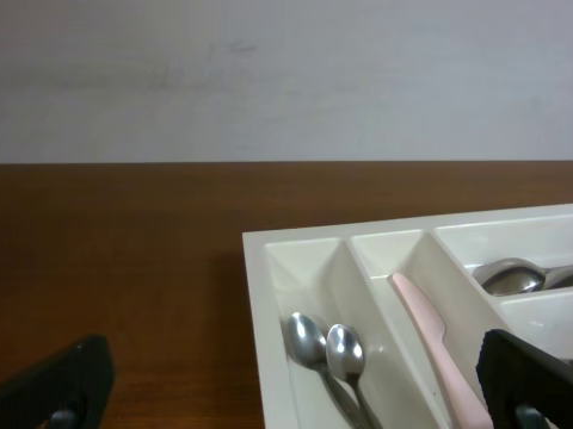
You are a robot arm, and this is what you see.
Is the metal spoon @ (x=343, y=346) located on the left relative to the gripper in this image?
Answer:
No
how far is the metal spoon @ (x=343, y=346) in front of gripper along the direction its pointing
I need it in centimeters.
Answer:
13.9 cm
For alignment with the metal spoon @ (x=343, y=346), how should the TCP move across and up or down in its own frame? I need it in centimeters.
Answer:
3.3 cm to the right, 13.6 cm down
